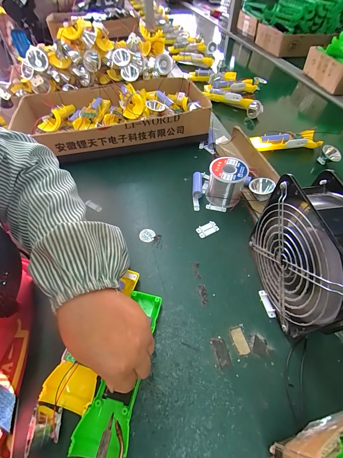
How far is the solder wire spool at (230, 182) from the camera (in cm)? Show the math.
Opposite edges: (227, 156), (227, 208)
Real size: about 9.5 cm
Apparent size = 208 - 156 = 52 px
Focal length: about 220 px
Depth = focal length * real size / apparent size = 220 * 9.5 / 52 = 40.2 cm
